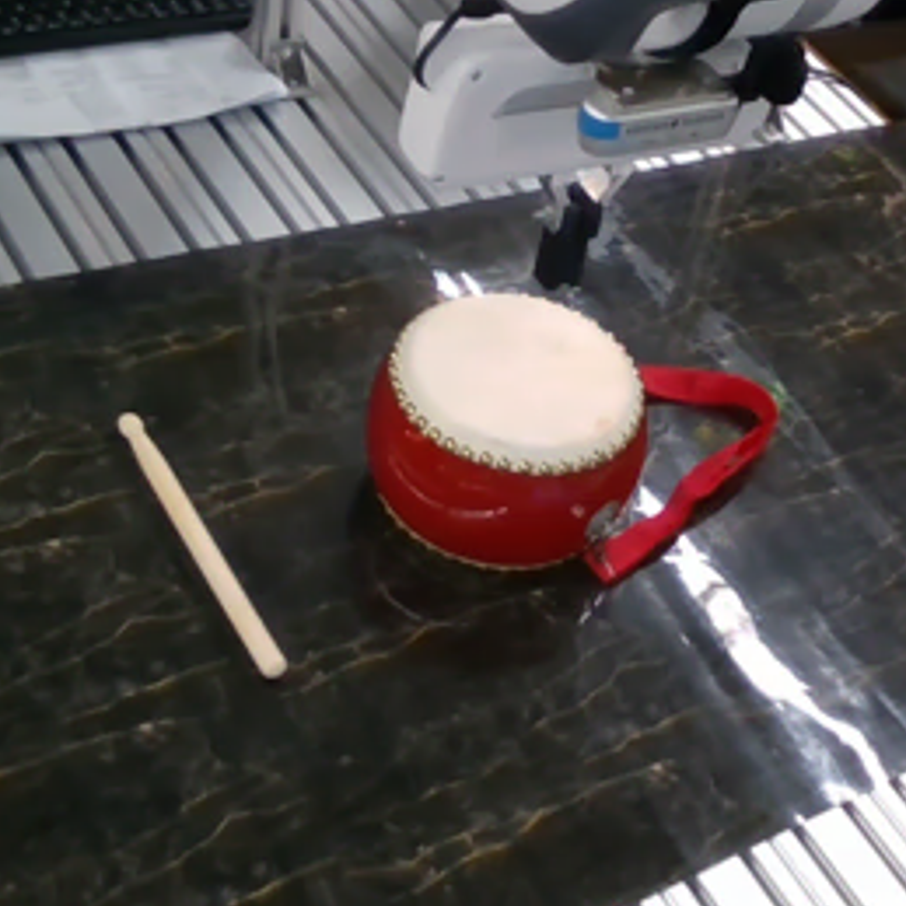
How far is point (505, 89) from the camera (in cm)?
73.7
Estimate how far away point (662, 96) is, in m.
0.80
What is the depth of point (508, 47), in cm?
73.1
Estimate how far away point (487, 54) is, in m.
0.72
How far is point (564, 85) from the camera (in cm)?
75.9
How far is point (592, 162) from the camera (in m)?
0.80
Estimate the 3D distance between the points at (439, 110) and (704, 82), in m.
0.15
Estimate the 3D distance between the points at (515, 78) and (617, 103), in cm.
6.6
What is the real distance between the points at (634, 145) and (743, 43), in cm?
7.5
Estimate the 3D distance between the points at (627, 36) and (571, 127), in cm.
19.0
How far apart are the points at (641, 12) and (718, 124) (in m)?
0.27
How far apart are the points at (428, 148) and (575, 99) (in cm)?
7.7
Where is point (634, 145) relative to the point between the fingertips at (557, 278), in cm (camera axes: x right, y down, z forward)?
4.5, -6.0, -6.9
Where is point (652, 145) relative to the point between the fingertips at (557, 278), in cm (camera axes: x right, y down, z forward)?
5.3, -6.1, -6.2
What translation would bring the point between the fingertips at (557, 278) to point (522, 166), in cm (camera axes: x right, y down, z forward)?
-0.9, -4.3, -10.1
